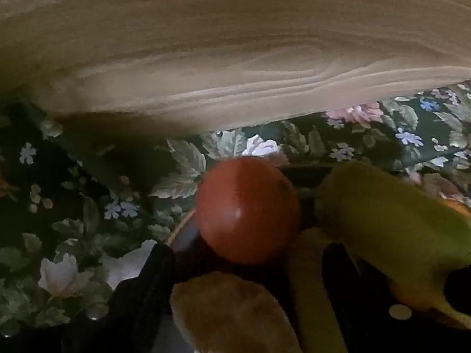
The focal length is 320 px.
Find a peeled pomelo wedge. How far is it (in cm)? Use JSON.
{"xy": [242, 335], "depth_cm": 11.5}
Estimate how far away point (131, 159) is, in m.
0.189
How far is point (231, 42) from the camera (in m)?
0.188
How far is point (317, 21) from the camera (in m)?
0.199
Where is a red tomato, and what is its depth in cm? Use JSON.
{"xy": [248, 210], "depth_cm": 12.6}
